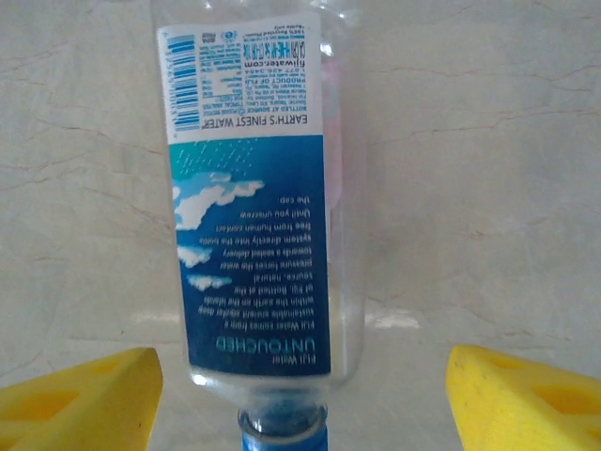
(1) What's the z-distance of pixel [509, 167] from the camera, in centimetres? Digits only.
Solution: 13.2
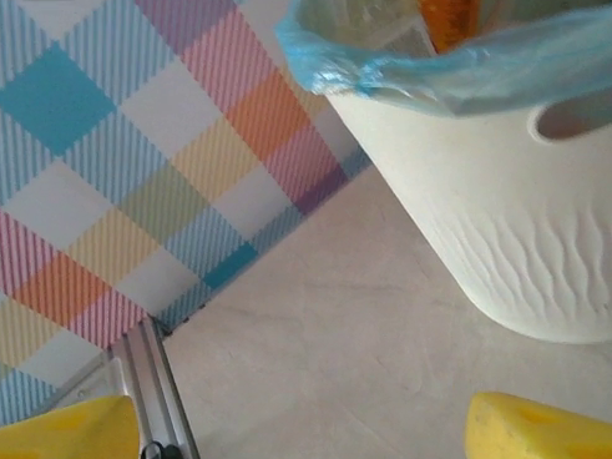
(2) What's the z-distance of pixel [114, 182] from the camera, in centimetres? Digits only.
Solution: 58.1
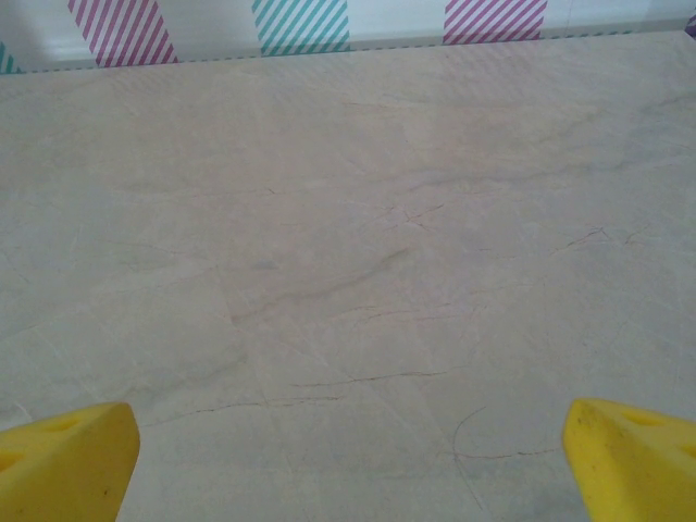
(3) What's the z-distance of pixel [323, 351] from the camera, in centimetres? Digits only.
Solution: 18.8
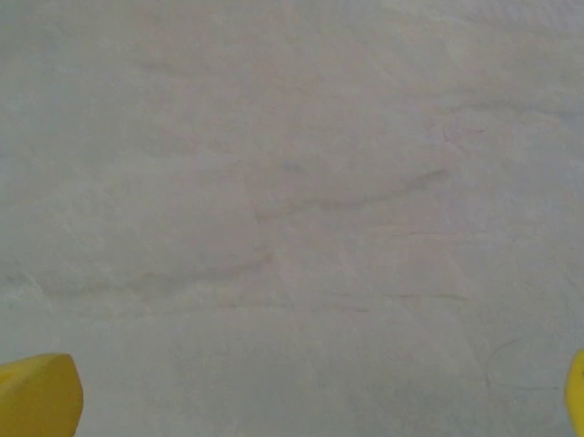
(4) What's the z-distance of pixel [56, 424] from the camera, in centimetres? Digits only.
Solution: 8.9
